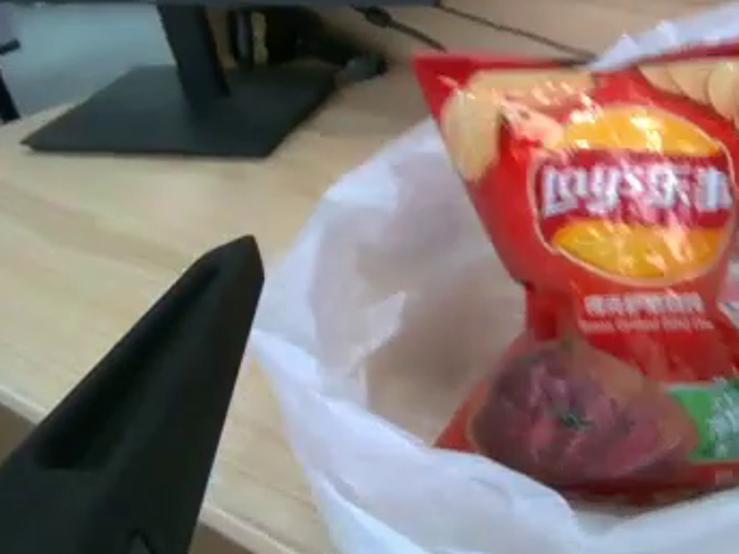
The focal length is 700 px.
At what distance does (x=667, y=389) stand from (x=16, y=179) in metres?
0.549

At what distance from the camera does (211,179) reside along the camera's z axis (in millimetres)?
561

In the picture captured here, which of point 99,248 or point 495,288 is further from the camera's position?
point 99,248

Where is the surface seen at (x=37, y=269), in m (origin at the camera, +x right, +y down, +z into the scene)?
(-0.208, -0.004, 0.488)

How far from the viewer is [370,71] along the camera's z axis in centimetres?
68.7

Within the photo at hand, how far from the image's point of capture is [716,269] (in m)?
0.225

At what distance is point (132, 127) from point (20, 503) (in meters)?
0.609

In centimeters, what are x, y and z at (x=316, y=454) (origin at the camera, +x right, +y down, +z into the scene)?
(-1.7, 5.9, 24.0)

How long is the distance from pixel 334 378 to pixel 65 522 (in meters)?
0.173

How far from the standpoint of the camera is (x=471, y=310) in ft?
1.173

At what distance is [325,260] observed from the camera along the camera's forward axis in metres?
0.280

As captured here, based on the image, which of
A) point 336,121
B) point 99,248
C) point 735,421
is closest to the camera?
point 735,421

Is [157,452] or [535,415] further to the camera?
[535,415]

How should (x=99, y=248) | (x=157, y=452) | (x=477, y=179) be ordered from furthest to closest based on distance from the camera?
(x=99, y=248)
(x=477, y=179)
(x=157, y=452)

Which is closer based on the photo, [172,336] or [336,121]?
[172,336]

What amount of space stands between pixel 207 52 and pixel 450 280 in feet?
1.306

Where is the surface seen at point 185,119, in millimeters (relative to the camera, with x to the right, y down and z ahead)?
(-154, -135, 640)

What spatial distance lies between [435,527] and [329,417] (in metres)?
0.050

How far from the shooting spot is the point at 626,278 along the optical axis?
0.220 m

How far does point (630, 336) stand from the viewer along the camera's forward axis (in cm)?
21.5

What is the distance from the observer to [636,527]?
195mm

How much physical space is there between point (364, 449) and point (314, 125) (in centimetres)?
43.2

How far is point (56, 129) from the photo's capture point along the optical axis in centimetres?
65.6
